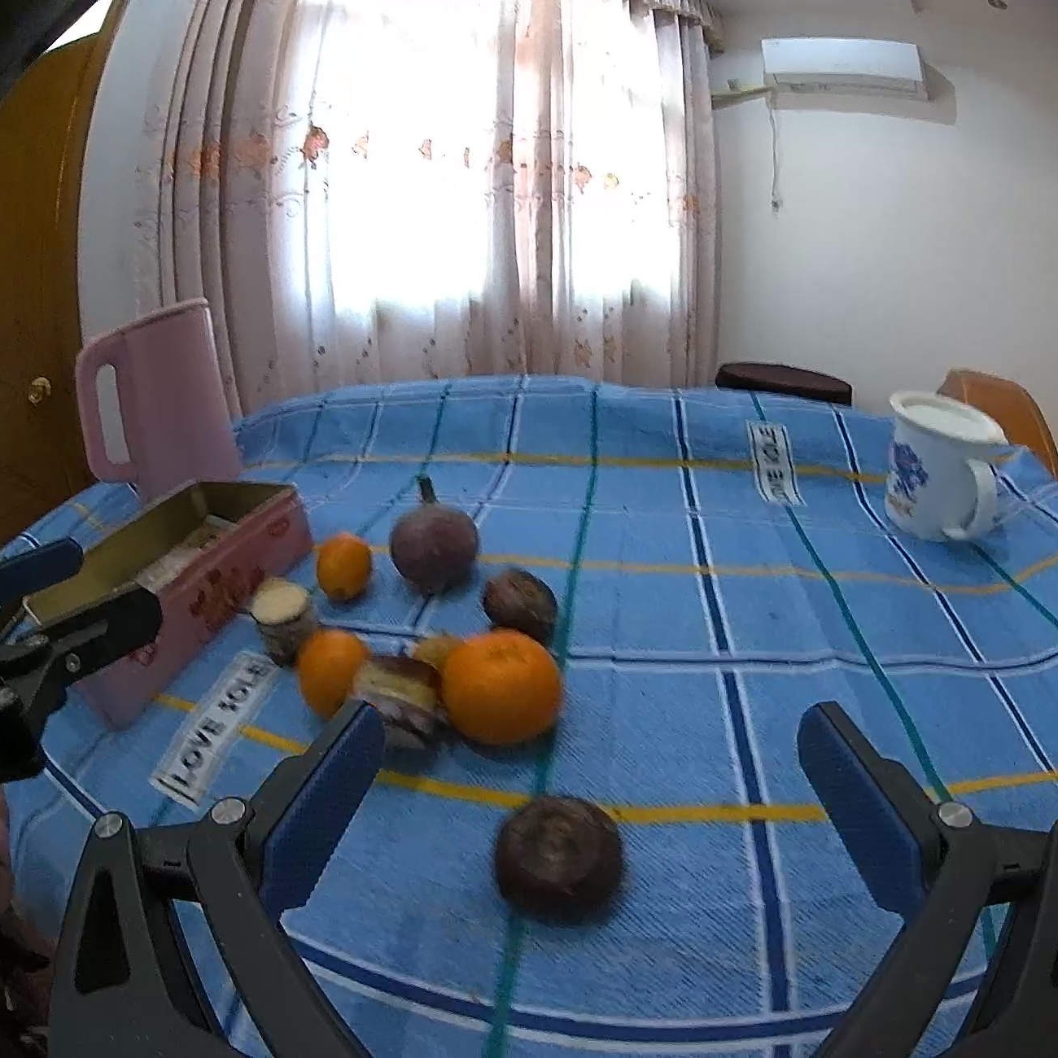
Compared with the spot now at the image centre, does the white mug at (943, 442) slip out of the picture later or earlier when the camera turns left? earlier
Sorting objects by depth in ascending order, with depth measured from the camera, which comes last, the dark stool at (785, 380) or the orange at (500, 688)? the dark stool
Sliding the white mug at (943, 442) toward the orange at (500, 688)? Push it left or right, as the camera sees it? left
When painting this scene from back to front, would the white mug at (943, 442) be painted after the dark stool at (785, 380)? yes
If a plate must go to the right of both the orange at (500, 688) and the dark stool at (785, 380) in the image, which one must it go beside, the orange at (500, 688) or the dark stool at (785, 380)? the dark stool
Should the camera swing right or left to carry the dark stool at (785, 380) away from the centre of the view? left
